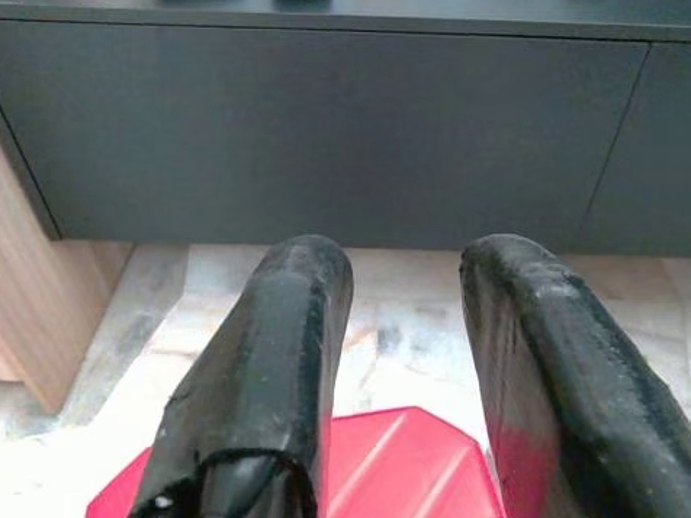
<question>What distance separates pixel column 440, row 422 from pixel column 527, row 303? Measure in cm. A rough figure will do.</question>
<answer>Estimated: 38 cm.</answer>
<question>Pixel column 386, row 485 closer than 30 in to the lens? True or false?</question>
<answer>true</answer>
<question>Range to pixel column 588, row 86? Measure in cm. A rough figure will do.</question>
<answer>Roughly 65 cm from the viewpoint.</answer>
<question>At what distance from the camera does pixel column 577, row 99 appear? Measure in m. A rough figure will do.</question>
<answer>That's 0.66 m.</answer>
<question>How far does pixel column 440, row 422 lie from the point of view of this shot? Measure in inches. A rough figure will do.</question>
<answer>Estimated at 17 in.</answer>
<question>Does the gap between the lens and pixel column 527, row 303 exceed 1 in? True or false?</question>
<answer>true</answer>
